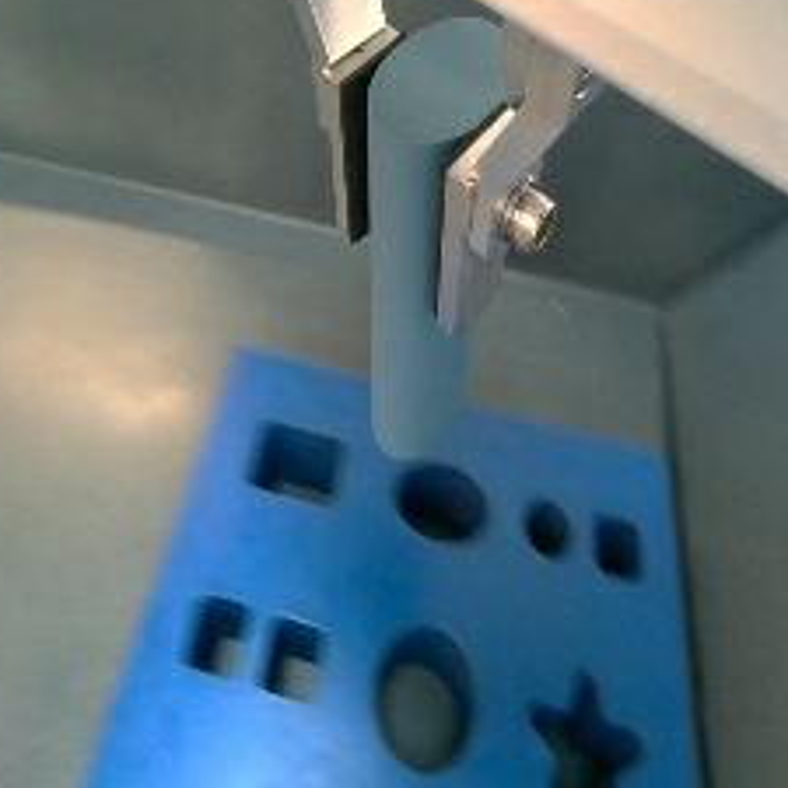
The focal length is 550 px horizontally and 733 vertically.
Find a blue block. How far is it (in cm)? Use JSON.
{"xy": [530, 572], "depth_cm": 24.7}
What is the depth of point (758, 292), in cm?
32.7
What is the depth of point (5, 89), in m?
0.394
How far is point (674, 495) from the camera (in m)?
0.324
